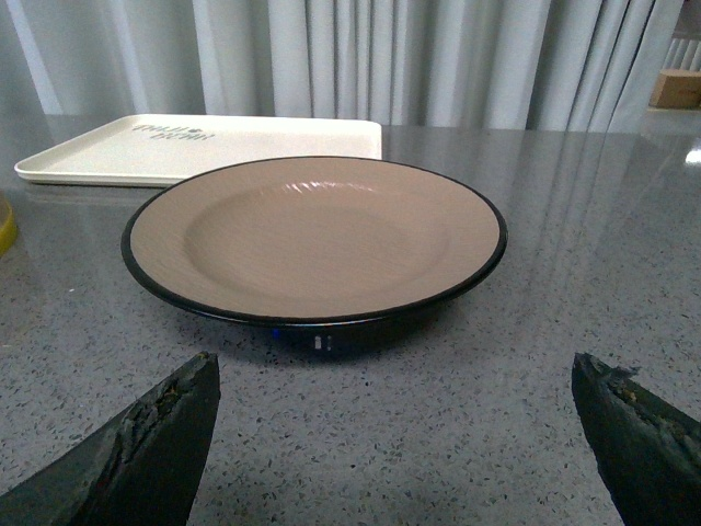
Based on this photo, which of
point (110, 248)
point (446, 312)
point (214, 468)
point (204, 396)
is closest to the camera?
point (204, 396)

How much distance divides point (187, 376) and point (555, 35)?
0.729 meters

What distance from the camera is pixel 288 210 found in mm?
335

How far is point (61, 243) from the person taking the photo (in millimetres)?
335

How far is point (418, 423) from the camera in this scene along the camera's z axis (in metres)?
0.193

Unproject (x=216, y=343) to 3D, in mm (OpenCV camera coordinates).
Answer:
(-73, 41, 236)

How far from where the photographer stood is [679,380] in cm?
22.0

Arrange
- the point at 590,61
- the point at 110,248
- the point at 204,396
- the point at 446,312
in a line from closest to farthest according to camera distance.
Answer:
the point at 204,396
the point at 446,312
the point at 110,248
the point at 590,61

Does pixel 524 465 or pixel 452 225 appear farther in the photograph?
pixel 452 225

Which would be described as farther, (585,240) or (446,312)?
(585,240)

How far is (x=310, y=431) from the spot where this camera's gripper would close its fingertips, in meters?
0.104

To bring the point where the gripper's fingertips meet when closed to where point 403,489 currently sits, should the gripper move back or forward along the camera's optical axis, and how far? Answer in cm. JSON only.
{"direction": "forward", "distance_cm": 6.7}

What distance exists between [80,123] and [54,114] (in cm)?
10.2

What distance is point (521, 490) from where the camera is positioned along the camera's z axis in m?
0.167

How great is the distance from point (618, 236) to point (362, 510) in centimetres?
32.1

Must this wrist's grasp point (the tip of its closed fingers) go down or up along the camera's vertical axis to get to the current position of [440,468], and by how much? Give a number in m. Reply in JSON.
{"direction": "down", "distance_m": 0.058}

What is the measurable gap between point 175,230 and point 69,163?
0.334m

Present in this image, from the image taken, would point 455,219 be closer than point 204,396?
No

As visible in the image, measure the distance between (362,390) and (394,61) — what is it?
0.574 m

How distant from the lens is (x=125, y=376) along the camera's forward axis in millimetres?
215

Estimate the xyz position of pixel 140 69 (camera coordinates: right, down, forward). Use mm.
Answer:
(-326, -308, 670)

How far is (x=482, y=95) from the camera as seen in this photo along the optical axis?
69.2 centimetres

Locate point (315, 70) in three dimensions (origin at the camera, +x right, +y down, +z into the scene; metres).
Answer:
(-0.053, -0.300, 0.660)

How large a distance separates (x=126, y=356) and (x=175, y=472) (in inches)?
6.67

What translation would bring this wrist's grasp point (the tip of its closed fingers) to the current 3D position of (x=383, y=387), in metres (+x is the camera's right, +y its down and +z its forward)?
(0.008, 0.035, 0.111)

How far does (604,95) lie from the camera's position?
25.47 inches

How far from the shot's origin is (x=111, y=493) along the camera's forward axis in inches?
2.47
